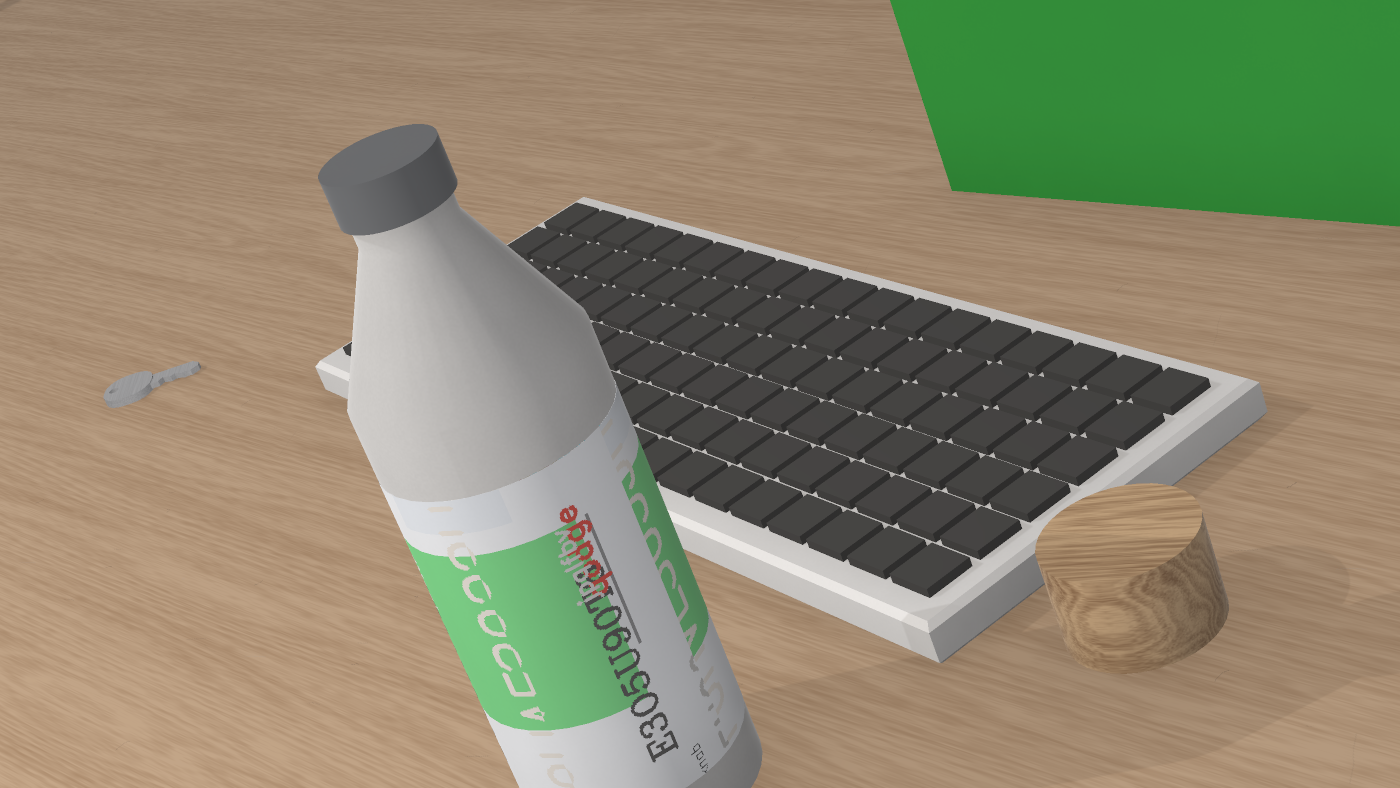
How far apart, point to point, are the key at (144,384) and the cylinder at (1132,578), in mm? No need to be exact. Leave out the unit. 510
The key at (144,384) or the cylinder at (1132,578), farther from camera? key
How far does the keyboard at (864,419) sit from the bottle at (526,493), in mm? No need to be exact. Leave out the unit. 196
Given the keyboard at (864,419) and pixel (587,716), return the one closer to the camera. pixel (587,716)
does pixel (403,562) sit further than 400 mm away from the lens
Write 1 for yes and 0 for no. 1
